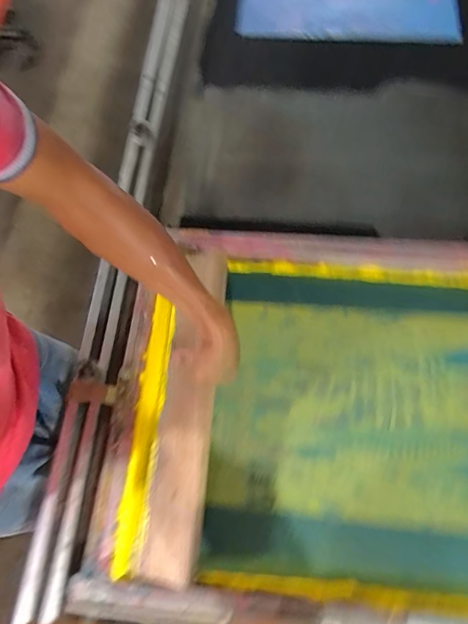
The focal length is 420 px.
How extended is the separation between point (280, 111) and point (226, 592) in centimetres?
85.3

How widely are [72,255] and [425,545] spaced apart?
4.738 ft

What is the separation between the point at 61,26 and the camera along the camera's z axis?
6.147 ft

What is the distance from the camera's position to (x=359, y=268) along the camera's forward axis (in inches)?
27.97

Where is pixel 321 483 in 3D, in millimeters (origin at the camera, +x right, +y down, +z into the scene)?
(124, 243, 590)

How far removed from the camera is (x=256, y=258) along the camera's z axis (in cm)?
71.7

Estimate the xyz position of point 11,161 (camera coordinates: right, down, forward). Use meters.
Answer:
(-0.185, -0.125, 0.346)

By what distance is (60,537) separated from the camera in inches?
21.84

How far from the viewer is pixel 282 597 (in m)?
0.54

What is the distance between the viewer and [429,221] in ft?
2.69

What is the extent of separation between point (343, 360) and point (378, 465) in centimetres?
15.7

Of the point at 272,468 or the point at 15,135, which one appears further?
the point at 272,468

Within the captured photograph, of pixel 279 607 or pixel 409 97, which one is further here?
pixel 409 97

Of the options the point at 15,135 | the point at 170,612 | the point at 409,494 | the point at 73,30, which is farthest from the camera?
the point at 73,30

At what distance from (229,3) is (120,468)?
3.588 ft

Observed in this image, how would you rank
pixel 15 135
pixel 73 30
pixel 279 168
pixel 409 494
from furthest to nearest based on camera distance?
pixel 73 30 > pixel 279 168 > pixel 409 494 > pixel 15 135

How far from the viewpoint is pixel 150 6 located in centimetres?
171.4

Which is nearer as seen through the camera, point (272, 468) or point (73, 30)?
point (272, 468)

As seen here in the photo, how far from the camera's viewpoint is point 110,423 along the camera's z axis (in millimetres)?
609

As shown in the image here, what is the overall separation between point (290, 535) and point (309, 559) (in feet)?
0.12

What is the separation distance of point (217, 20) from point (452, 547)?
1.22 m

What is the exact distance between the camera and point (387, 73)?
91.1 centimetres

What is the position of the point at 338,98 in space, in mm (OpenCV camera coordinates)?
(216, -440, 859)
